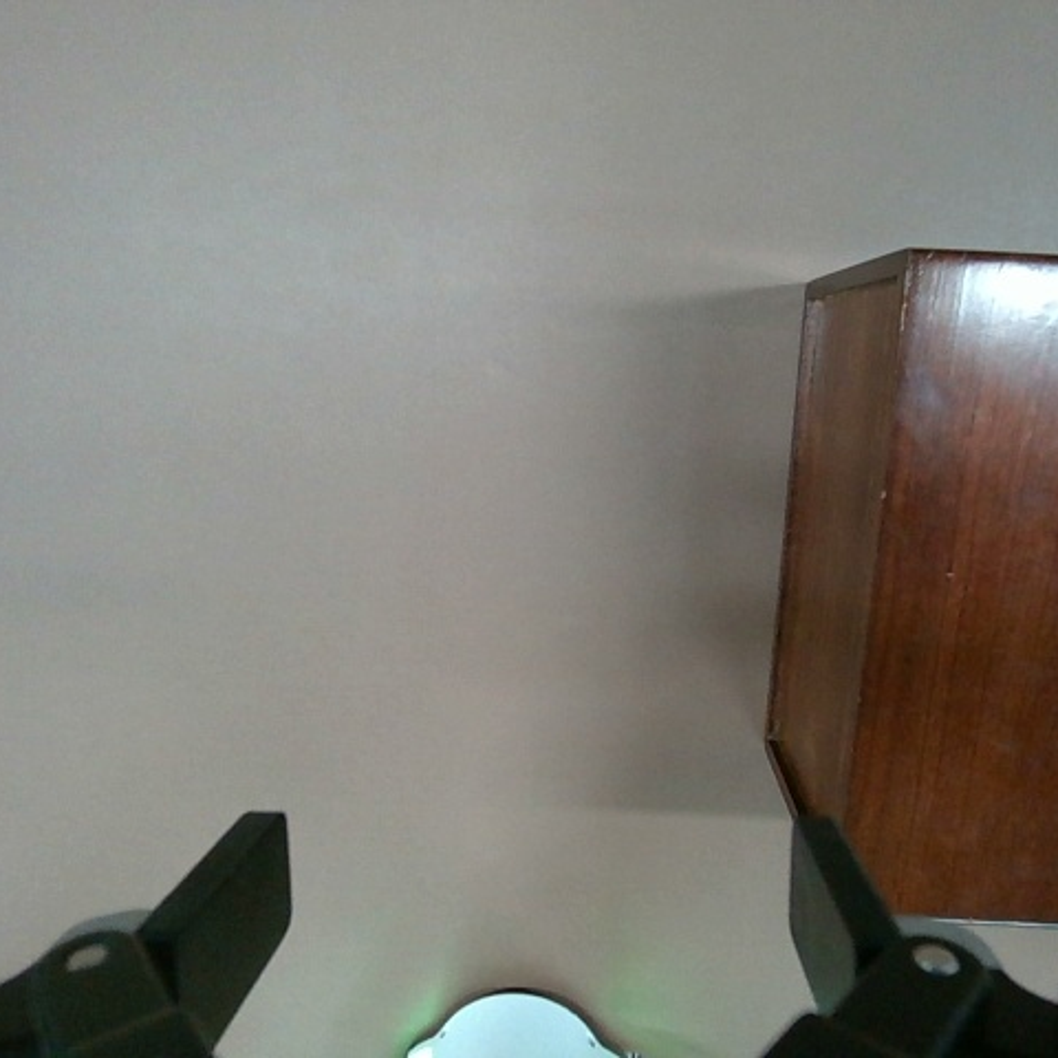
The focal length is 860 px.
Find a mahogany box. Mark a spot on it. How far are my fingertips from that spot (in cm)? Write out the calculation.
Where the fingertips would meet: at (539, 861), depth ≈ 16.4 cm
Mahogany box: at (1050, 598), depth ≈ 41.6 cm
Forward = object depth − fingertip depth = 41.6 − 16.4 = 25.2 cm
Right of the fingertips ≈ 23.4 cm
Down from the fingertips ≈ -3.3 cm
Distance = √(forward² + right² + down²) = √(25.2² + 23.4² + (-3.3)²) = 34.5 cm
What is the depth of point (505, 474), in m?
0.624
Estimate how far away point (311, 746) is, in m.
0.672
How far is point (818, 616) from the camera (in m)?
0.515
